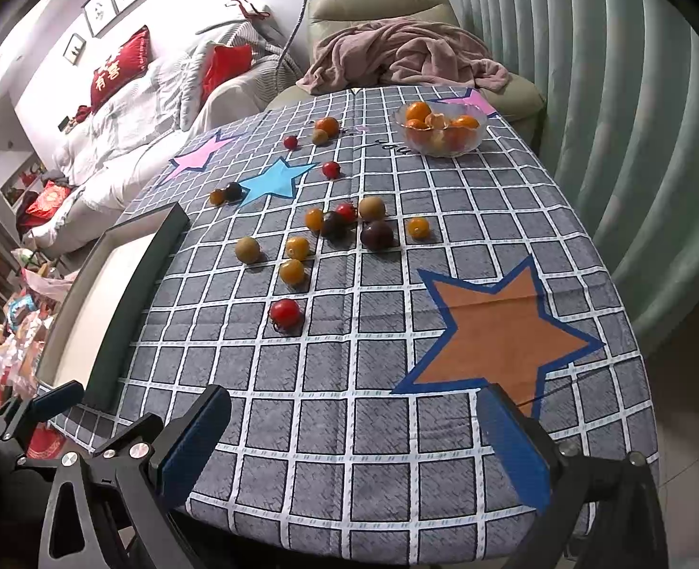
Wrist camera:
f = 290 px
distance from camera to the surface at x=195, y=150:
58.7 centimetres
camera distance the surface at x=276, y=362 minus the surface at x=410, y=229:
-4.7 centimetres
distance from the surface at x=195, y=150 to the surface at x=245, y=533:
73.6 centimetres
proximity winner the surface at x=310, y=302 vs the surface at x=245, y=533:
the surface at x=245, y=533
